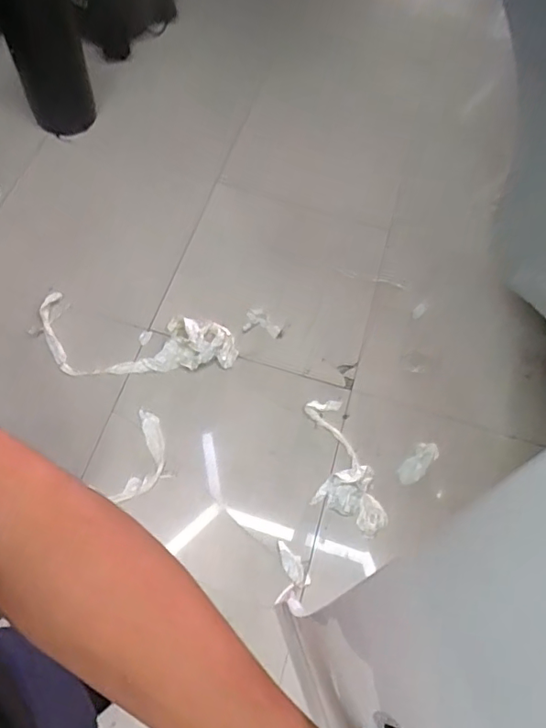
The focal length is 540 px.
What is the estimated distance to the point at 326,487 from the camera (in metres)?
1.383

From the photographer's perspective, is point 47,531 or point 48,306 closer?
point 47,531

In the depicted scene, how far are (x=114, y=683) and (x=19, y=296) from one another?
1.593 m

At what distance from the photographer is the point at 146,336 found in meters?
1.581

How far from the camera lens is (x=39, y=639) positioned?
0.939ft

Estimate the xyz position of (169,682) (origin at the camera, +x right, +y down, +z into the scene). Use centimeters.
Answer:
(-5.0, 15.4, 26.3)

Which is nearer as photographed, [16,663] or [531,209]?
[16,663]

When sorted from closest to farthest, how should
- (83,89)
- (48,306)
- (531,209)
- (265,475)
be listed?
(531,209) < (265,475) < (48,306) < (83,89)

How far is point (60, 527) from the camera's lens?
28.1 cm

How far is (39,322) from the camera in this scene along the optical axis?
1583 millimetres

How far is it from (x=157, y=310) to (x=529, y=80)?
116.3cm

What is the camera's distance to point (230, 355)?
1.538 metres

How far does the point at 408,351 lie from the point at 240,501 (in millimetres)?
646

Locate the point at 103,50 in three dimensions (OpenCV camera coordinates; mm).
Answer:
(-702, -1300, 2254)

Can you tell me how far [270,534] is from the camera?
4.475 feet

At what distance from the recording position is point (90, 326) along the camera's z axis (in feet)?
5.196

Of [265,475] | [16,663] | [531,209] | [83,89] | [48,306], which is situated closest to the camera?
[16,663]

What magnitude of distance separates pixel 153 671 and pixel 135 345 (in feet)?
4.450

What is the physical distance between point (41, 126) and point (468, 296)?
1536 mm

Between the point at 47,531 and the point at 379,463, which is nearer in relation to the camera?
the point at 47,531

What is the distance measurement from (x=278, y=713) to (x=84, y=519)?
0.446ft

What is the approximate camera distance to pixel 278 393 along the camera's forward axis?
1.492m

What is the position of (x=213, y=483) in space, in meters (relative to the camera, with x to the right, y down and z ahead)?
(-0.155, 0.314, 1.426)
